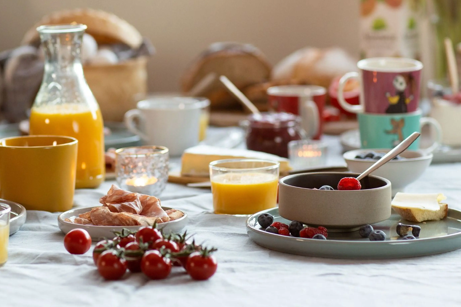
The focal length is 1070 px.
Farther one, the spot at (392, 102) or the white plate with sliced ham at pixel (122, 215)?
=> the spot at (392, 102)
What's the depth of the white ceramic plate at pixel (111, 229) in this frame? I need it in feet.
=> approximately 3.7 feet
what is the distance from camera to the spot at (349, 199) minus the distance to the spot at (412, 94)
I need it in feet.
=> approximately -1.5 feet
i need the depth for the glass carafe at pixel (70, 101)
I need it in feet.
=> approximately 4.7 feet
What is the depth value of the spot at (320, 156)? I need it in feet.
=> approximately 5.1 feet
